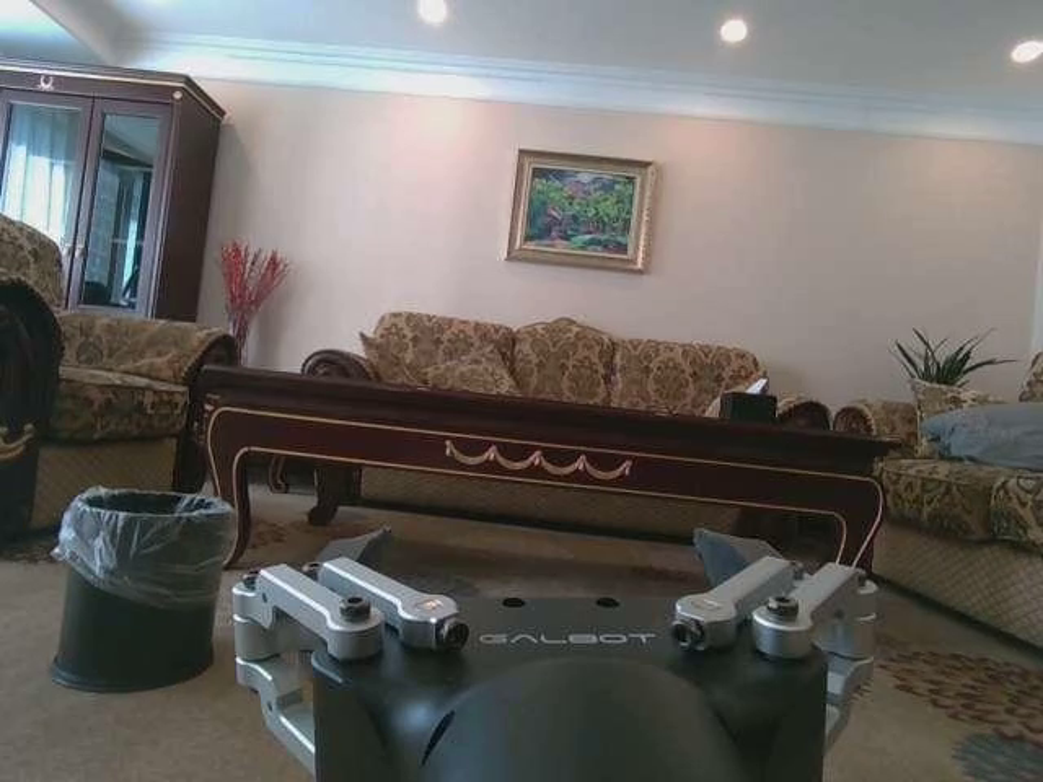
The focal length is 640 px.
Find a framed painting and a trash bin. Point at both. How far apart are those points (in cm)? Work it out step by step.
Framed painting: at (580, 204), depth ~ 369.7 cm
Trash bin: at (142, 553), depth ~ 93.1 cm
Difference in the image plane ~ 164.6 cm
Depth difference = 369.7 - 93.1 = 276.6 cm
Straight-line distance = sqrt(difference in the image plane**2 + depth difference**2) = sqrt(164.6**2 + 276.6**2) = 321.9 cm
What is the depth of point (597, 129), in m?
3.720
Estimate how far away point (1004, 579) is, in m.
1.661
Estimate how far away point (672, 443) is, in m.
1.547
